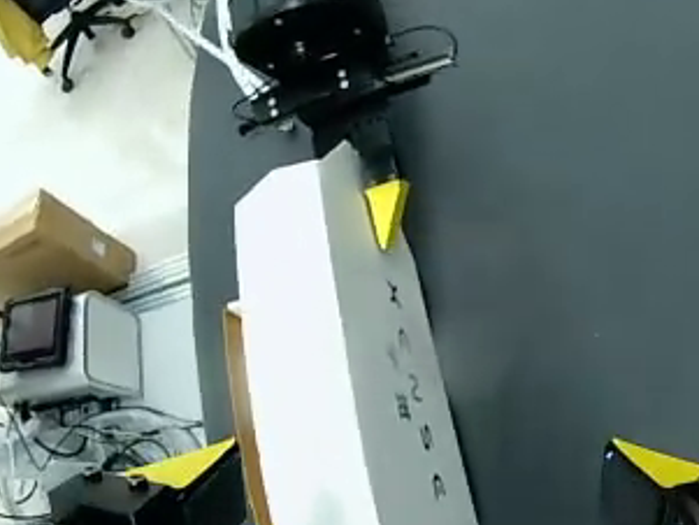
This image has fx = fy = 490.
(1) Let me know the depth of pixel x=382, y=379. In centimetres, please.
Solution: 20.8cm
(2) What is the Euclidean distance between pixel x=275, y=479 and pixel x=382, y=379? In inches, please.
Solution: 2.6in
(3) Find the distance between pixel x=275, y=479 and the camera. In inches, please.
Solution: 6.6in
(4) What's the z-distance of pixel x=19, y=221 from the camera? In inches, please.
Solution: 41.9in
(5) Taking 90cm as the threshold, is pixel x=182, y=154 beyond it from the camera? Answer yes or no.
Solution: Yes
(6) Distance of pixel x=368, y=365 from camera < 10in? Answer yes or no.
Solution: Yes
